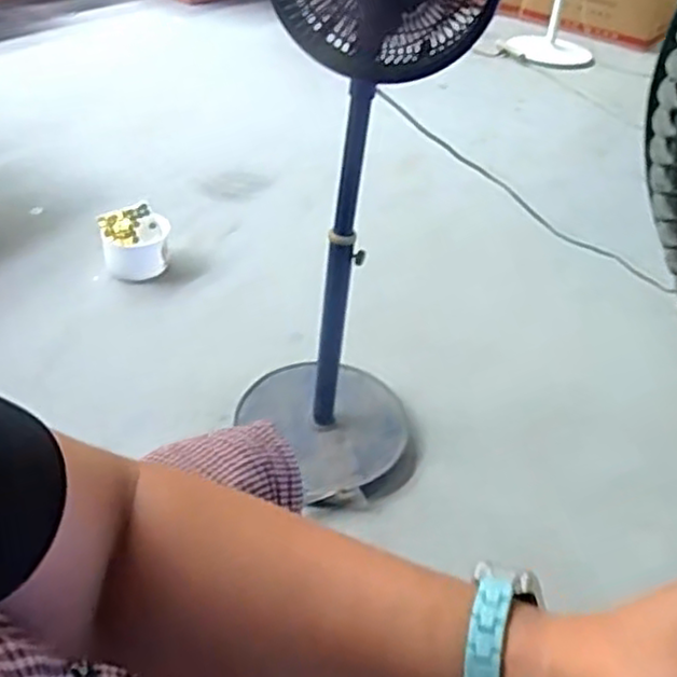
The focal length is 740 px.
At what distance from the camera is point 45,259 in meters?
1.595

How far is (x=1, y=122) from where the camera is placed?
1879mm

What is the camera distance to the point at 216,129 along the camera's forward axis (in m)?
2.469

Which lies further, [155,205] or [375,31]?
[155,205]

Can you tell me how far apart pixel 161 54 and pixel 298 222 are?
1.189 m

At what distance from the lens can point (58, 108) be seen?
2083 millimetres

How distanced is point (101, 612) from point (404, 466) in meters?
1.126

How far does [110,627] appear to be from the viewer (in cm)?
39.0

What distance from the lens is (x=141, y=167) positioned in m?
2.068

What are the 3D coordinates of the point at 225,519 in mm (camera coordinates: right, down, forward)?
(-54, 83, 378)

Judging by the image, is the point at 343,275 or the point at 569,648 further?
the point at 343,275

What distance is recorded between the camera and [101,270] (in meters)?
1.629

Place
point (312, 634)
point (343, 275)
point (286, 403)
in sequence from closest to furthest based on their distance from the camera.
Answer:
point (312, 634) → point (343, 275) → point (286, 403)

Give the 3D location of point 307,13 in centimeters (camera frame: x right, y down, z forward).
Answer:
(-3.8, -38.2, 82.3)

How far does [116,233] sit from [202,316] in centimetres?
26.4

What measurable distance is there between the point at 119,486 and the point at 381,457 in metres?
1.095

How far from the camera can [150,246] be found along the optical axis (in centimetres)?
167.6

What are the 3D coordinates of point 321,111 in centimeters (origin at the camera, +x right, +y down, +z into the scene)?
(-6.9, -89.4, 279.9)

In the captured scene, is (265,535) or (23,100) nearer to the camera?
(265,535)

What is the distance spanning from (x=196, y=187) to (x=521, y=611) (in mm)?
1930

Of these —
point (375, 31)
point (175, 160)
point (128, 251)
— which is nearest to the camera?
point (375, 31)

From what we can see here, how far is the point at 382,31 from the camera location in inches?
33.88

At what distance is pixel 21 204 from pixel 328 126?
130.8cm
